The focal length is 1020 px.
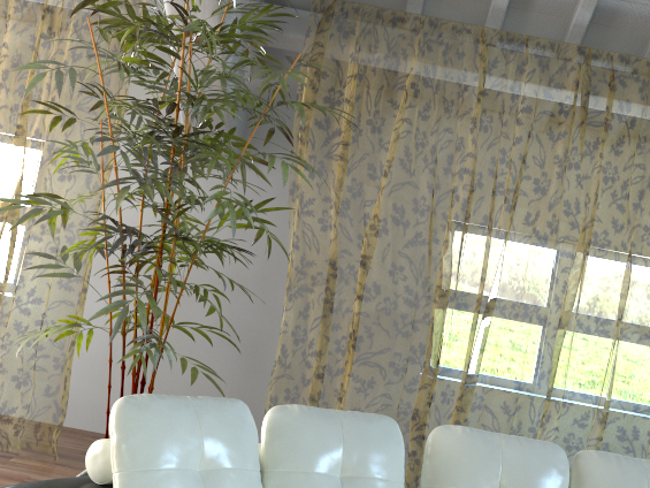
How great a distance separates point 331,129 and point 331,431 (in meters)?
8.83

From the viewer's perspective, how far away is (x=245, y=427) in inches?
123

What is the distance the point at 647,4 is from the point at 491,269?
6046 millimetres

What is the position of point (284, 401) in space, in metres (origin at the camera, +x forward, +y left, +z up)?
(11.24, 0.43, -1.70)

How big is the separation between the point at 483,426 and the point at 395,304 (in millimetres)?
1628

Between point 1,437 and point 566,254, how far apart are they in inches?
259

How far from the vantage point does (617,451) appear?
33.5 feet

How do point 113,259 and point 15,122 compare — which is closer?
point 113,259

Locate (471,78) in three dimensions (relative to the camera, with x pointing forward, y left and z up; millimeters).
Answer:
(11112, -1612, 1822)

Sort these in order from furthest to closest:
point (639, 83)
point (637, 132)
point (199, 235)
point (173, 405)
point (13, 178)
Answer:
point (13, 178)
point (639, 83)
point (637, 132)
point (199, 235)
point (173, 405)

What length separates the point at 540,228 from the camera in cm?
1076

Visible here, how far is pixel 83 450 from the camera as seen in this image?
560 centimetres

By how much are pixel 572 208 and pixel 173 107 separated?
24.6 ft

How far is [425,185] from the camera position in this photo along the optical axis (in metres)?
11.3

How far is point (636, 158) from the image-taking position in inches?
426

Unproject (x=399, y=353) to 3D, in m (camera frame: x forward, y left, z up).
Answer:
(10.98, -0.81, -1.18)

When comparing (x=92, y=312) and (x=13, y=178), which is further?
(x=13, y=178)

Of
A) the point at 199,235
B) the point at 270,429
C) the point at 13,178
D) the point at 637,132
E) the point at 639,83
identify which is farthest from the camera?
the point at 13,178

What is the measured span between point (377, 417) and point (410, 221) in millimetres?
7969

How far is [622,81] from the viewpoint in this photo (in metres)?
10.5

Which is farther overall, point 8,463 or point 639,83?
point 639,83

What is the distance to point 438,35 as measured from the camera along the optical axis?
11268 mm

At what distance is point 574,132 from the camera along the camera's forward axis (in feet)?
36.2
